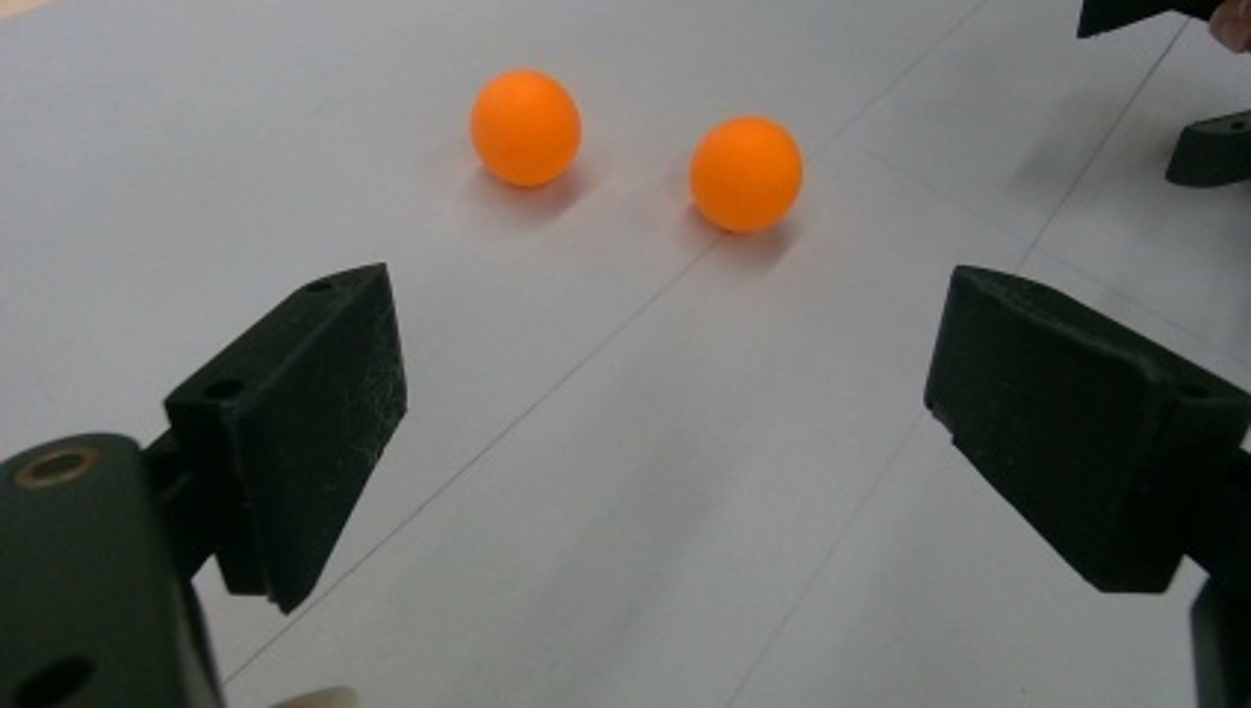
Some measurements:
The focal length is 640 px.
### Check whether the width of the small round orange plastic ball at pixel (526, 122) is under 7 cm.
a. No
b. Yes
b

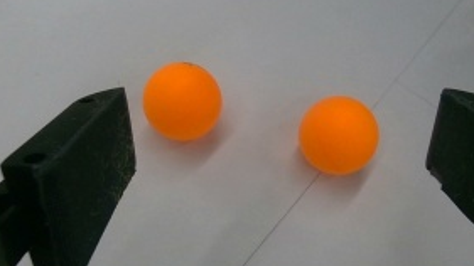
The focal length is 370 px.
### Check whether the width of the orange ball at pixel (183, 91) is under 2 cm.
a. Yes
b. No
b

